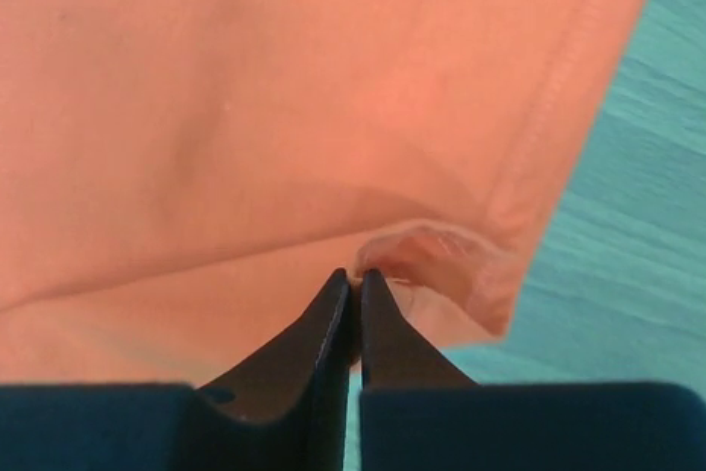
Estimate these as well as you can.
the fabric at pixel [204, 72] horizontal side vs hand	Left.
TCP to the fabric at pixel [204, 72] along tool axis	74 mm.
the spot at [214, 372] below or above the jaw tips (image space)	Below.
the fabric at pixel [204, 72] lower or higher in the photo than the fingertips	Higher.
